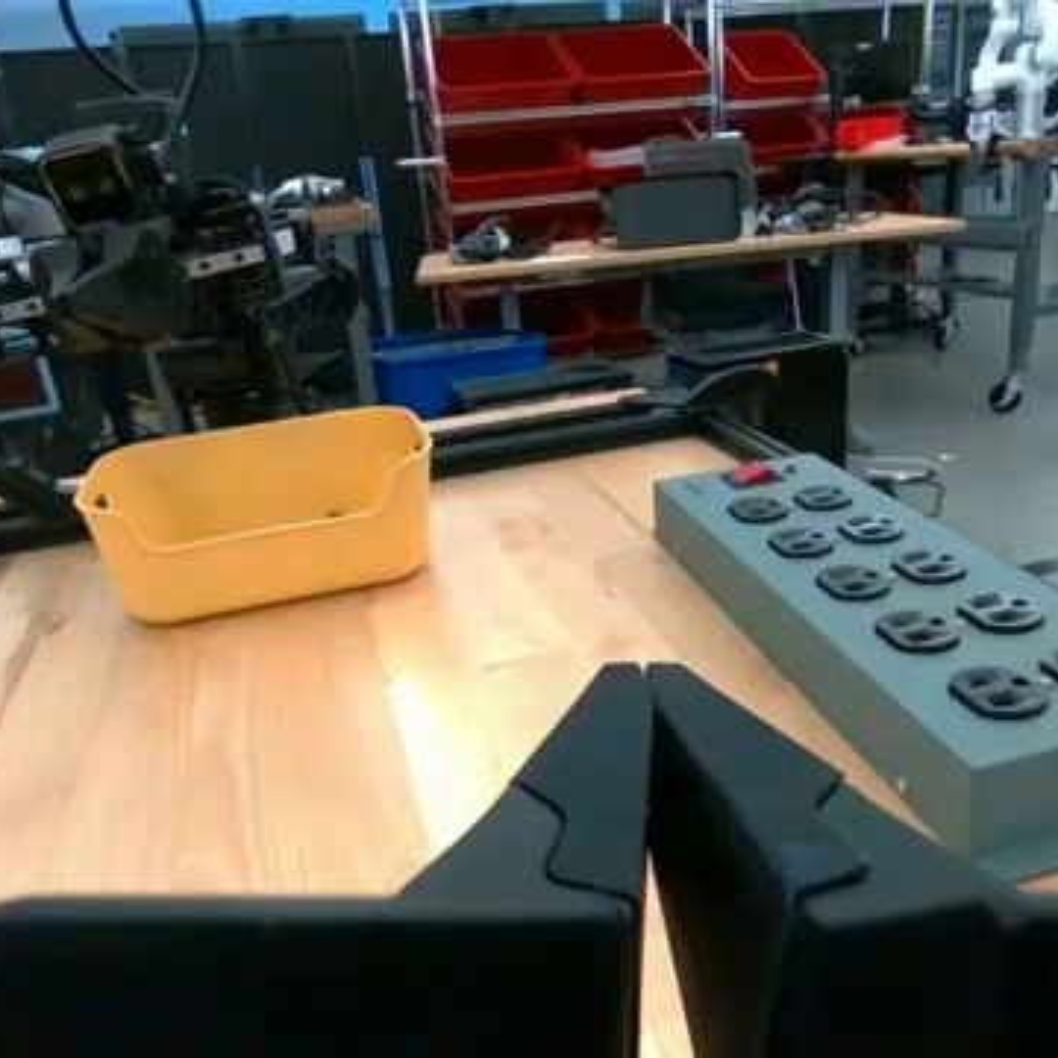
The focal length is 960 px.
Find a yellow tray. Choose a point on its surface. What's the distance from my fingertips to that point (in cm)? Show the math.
Where the fingertips would meet: pixel (646, 698), depth ≈ 10.9 cm
Yellow tray: pixel (257, 545), depth ≈ 52.5 cm
Forward = object depth - fingertip depth = 52.5 - 10.9 = 41.6 cm
Right of the fingertips ≈ -17.4 cm
Down from the fingertips ≈ -1.3 cm
Straight-line distance = sqrt(forward^2 + right^2 + down^2) = sqrt(41.6^2 + (-17.4)^2 + (-1.3)^2) = 45.1 cm
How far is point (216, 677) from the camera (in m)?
0.48
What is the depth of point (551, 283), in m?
3.18
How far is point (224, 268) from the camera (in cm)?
54.0
